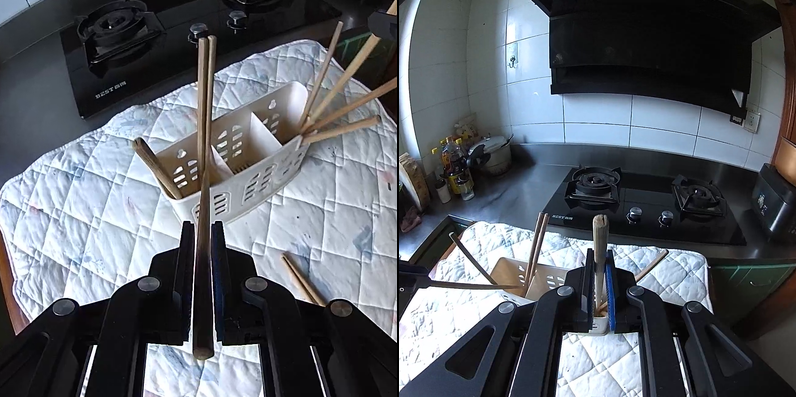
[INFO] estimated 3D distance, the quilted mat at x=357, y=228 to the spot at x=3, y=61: 105 centimeters.
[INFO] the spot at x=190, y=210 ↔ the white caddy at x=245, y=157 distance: 13 centimeters.
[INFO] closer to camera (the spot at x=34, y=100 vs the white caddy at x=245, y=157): The white caddy at x=245, y=157.
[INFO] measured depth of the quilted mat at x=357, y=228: 36 centimeters.
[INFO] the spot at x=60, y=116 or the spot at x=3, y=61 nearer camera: The spot at x=60, y=116.
